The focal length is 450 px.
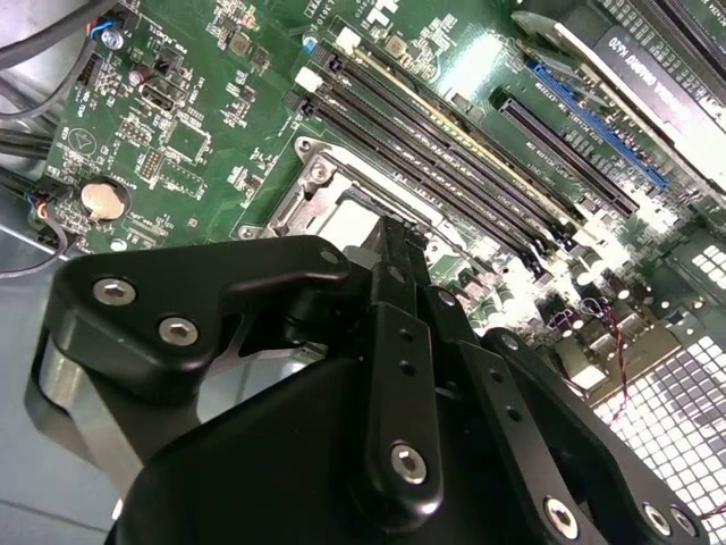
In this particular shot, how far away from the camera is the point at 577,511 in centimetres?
6.8

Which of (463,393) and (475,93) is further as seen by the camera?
(475,93)

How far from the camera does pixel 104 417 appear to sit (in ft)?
0.220

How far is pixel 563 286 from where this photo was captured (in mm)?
251

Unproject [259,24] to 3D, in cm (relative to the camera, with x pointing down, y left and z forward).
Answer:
(-9.9, 4.1, 17.9)

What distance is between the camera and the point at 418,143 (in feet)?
0.661

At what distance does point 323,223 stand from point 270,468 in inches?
6.52

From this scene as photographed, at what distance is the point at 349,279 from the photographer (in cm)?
11.6

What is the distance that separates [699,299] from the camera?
226 millimetres

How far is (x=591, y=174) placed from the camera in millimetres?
203

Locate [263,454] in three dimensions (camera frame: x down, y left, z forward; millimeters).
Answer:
(26, 14, 63)

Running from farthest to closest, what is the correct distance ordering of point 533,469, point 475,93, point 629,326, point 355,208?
point 629,326
point 355,208
point 475,93
point 533,469

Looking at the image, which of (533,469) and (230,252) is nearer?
(533,469)

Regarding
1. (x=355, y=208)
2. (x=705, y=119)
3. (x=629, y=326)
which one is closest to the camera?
(x=705, y=119)

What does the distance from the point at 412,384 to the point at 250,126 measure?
0.159 meters

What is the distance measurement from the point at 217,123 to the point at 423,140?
0.305 ft

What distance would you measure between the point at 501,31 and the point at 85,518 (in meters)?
0.244

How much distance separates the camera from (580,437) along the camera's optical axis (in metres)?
0.093

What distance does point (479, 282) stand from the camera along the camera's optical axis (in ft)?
0.804

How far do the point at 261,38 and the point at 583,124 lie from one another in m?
0.145

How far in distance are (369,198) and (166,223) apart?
10.4 centimetres

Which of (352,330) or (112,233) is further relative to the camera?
(112,233)

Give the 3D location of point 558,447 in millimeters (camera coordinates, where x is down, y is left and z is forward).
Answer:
(38, -42, 95)
